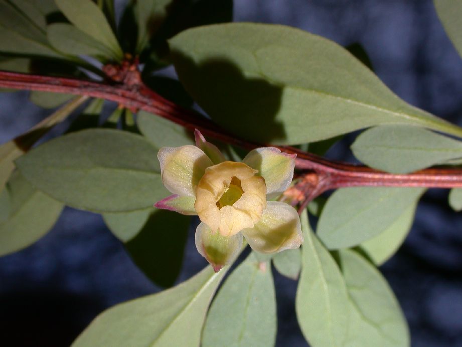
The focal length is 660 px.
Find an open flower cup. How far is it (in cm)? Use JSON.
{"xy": [232, 199], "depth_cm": 3.9}
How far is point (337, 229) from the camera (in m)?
0.051
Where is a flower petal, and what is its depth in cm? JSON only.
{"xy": [275, 229], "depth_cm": 3.9}
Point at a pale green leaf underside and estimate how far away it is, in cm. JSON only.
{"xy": [97, 171], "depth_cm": 4.7}
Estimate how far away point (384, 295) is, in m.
0.056
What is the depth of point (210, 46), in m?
0.043
